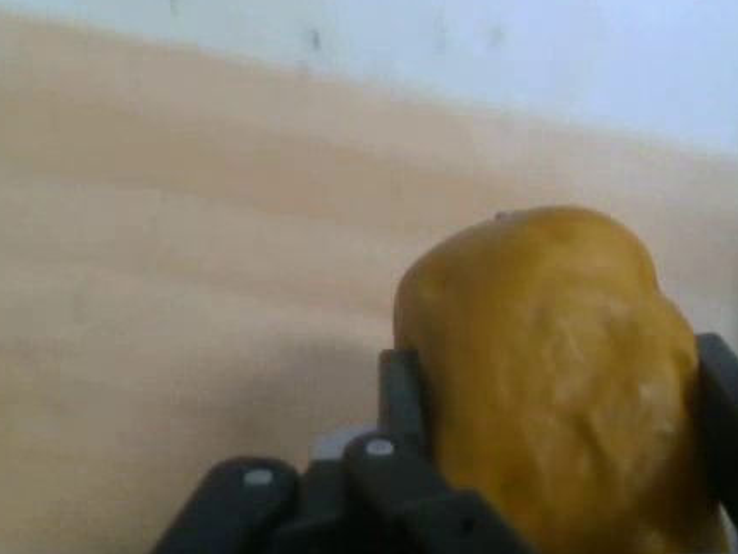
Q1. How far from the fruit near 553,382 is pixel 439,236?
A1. I'd say 14.5 centimeters.

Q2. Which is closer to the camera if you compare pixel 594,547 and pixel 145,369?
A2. Should be pixel 594,547.

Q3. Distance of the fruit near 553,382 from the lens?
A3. I'd estimate 16.3 centimeters.

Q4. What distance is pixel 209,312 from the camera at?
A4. I'd say 28.5 centimeters.

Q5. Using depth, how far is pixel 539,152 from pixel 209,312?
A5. My estimate is 11.4 centimeters.

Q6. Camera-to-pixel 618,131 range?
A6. It's roughly 33.4 centimeters from the lens.

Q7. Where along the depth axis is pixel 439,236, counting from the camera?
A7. It's about 30.5 centimeters away.

